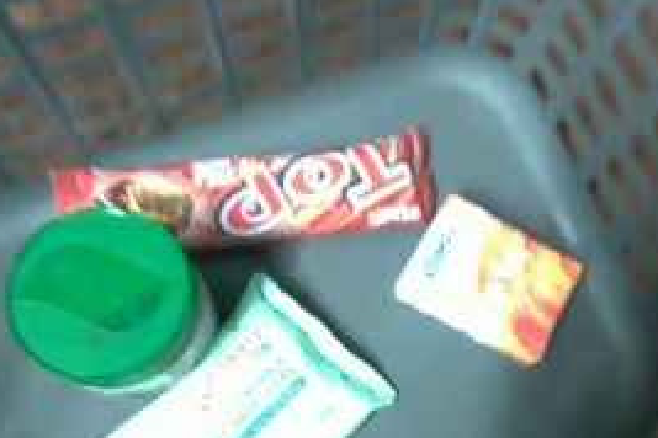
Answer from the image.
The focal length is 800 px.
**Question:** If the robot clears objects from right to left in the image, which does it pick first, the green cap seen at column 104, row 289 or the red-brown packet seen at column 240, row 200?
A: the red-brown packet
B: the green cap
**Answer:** A: the red-brown packet

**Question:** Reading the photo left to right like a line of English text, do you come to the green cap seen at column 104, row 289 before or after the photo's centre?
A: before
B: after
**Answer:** A: before

